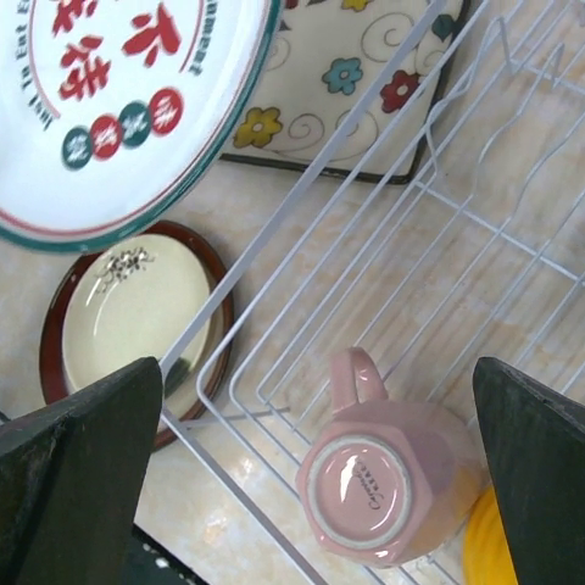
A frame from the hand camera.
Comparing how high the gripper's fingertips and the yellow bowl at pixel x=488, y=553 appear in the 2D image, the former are higher.
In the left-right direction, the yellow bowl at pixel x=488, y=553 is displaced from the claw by 0.087 meters right.
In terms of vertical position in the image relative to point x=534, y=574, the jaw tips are further up.
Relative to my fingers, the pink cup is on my right.
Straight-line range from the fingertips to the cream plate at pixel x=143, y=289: 0.349 meters.
